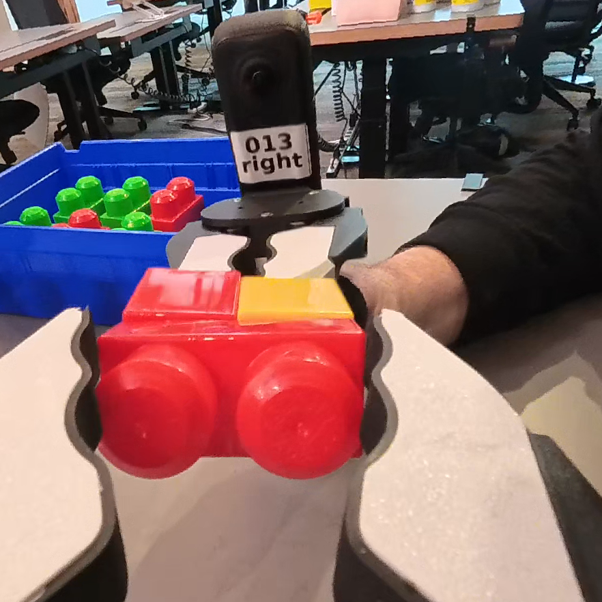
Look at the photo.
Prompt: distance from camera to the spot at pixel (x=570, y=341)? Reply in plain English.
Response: I'd say 16.8 inches.

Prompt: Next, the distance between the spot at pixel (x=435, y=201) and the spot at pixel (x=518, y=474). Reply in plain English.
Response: It's about 23.4 inches.

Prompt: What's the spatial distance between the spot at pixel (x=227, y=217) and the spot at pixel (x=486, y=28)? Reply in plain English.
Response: Roughly 60.9 inches in a straight line.

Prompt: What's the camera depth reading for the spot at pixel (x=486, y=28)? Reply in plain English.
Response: It's 62.2 inches away.

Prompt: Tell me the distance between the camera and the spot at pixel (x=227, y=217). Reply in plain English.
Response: Depth: 10.4 inches.

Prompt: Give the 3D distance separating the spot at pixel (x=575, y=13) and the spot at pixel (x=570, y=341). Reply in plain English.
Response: About 122.9 inches, straight-line.

